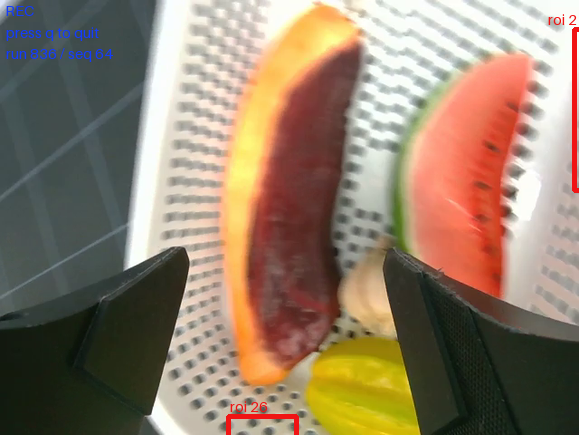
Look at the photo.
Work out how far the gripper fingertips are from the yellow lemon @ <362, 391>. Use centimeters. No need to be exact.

10 cm

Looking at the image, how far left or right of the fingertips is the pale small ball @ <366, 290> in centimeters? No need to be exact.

5 cm to the right

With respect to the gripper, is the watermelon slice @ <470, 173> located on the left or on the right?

right

